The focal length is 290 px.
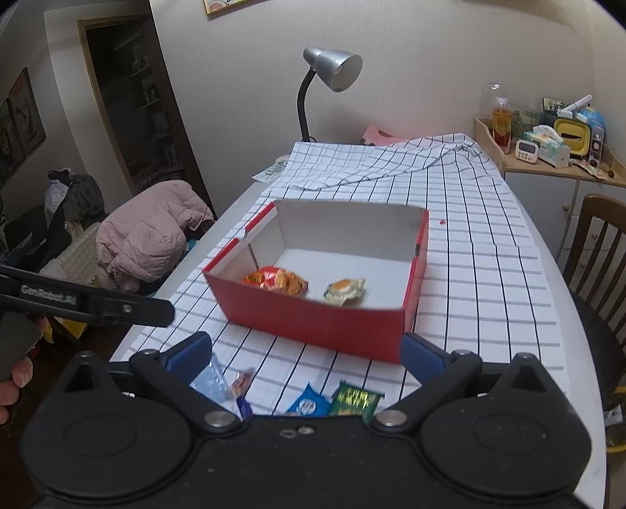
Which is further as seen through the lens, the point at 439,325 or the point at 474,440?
the point at 439,325

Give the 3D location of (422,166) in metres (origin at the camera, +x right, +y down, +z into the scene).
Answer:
(0.339, -0.295, 0.778)

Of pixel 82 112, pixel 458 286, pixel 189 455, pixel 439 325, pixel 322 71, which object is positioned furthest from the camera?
pixel 82 112

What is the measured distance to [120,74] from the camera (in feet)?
7.397

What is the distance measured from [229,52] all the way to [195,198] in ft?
2.146

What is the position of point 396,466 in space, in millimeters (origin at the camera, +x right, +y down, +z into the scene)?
(16, 37, 43)

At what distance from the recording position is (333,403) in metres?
0.281

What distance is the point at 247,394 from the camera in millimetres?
349

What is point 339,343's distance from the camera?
0.356 metres

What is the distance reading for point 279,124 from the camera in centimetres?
109.6

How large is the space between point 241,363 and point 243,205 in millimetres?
529

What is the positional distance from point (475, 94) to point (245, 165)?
1.022m

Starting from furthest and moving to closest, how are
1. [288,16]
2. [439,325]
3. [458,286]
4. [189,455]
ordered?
1. [288,16]
2. [458,286]
3. [439,325]
4. [189,455]

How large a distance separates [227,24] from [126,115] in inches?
101.44

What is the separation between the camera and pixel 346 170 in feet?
2.750

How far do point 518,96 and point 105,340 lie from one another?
2.388 m

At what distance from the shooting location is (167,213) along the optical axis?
109.2 cm

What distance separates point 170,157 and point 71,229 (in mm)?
1881

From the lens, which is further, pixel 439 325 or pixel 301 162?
pixel 301 162

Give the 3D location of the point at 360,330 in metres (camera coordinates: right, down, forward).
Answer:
(0.059, 0.071, 0.316)

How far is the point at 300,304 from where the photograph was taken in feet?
1.065

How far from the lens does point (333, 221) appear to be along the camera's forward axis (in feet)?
1.649
